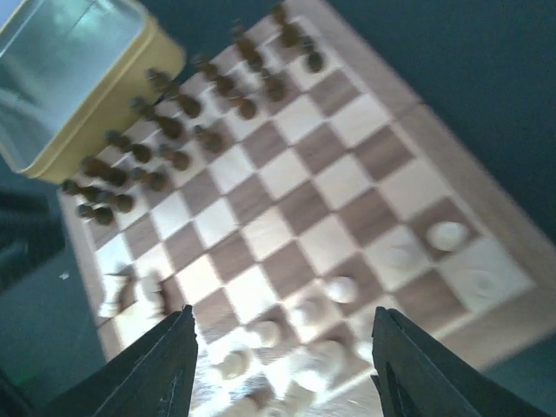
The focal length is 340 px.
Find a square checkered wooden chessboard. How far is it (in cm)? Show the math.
Pixel: (319, 184)
Edges: (168, 310), (414, 143)
Span in the image = sqrt((414 - 168)**2 + (310 - 143)**2) = 297 px
Physical span ~ 20.3 cm
Distance = focal length * physical span / span in the image = 340 * 20.3 / 297 = 23.2 cm
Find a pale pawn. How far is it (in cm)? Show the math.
Pixel: (340, 290)
Edges: (325, 289), (357, 289)
Span in the image = 357 - 325 = 32 px
Physical span ~ 1.9 cm
Distance = focal length * physical span / span in the image = 340 * 1.9 / 32 = 20.2 cm
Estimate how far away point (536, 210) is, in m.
0.201
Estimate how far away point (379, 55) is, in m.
0.260
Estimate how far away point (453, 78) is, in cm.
23.6
